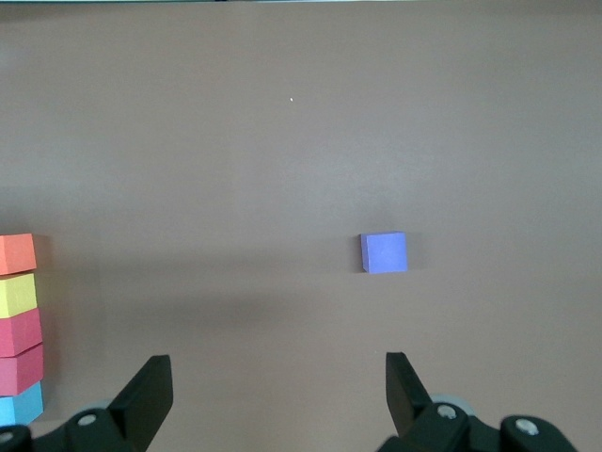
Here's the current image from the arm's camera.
The light blue block at (x=383, y=249) is approximately 2.6 inches in width.
distance from the orange block at (x=17, y=256) to the yellow block at (x=17, y=289) is roughly 2.1 inches
